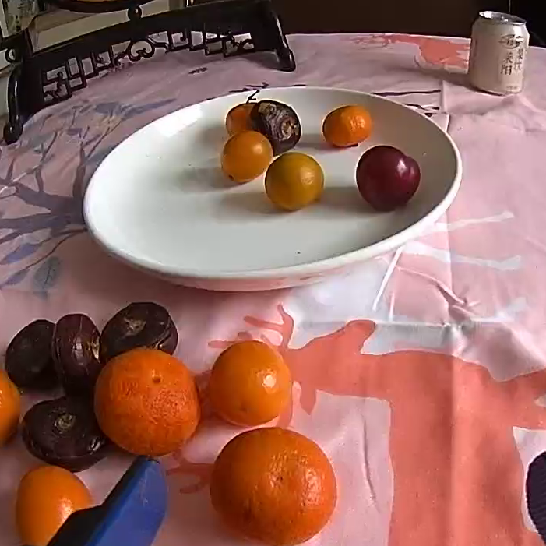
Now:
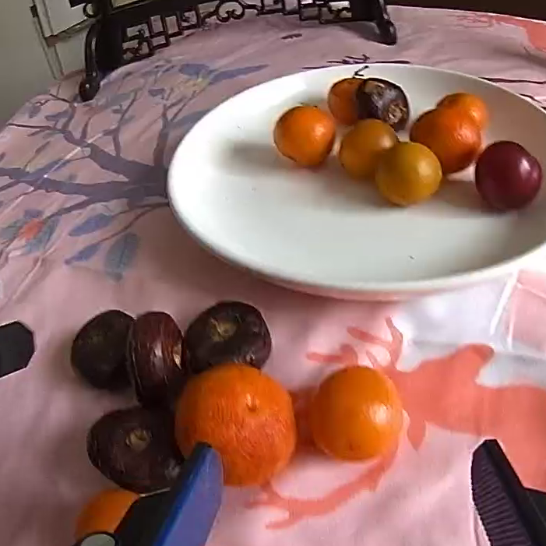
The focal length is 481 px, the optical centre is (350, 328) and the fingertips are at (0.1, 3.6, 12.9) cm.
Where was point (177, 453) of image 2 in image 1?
[97, 429]
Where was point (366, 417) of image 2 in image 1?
[255, 380]
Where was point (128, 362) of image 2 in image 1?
[53, 359]
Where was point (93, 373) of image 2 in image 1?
[24, 375]
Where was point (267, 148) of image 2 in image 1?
[170, 170]
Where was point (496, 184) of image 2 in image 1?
[375, 184]
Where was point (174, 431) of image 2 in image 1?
[93, 407]
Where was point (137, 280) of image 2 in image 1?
[61, 296]
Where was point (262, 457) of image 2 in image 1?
[168, 422]
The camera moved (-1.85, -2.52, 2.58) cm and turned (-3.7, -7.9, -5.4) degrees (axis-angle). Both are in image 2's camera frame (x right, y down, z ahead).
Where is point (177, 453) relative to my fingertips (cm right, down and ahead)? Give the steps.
In image 1: (97, 429)
Lens distortion: large, but it has little effect on this depth
Corrected for the turn = (97, 429) rotated by (3.7, 7.9, 5.4) degrees = (172, 372)
Disparity in y = 372 - 453 = -81 px
Pixels from centre = 372 - 328 = 44 px
Depth = (focal length * move down - pixels from centre * move ahead) / disparity = (481 * (-2.52) - 44 * 2.58) / (-81) = (-1212.12 - 113.52) / (-81) = -1325.64 / (-81) = 16.4 cm
Right of the camera ≈ -6.3 cm
Down from the camera ≈ 4.6 cm
Offset = (right, down, depth) - fingertips = (-6.3, 4.6, 16.4) - (0.1, 3.6, 12.9) = (-6.4, 1.0, 3.5) cm
If I closed now, would that point be between the fingertips? no
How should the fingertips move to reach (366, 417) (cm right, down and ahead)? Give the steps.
In image 1: (255, 380)
Lens distortion: small
Corrected for the turn = (255, 380) rotated by (3.7, 7.9, 5.4) degrees = (320, 342)
Disparity in y = 342 - 417 = -75 px
Pixels from centre = 342 - 328 = 14 px
Depth = (focal length * move down - pixels from centre * move ahead) / disparity = (481 * (-2.52) - 14 * 2.58) / (-75) = (-1212.12 - 36.12) / (-75) = -1248.24 / (-75) = 16.6 cm
Right of the camera = (x - centre x) * depth / focal length = (366 - 350) * 16.6 / 481 = 0.6 cm
Down from the camera = (y - centre y) * depth / focal length = (417 - 328) * 16.6 / 481 = 3.1 cm
Offset = (right, down, depth) - fingertips = (0.6, 3.1, 16.6) - (0.1, 3.6, 12.9) = (0.5, -0.5, 3.7) cm
If I closed now, would that point be between the fingertips? no
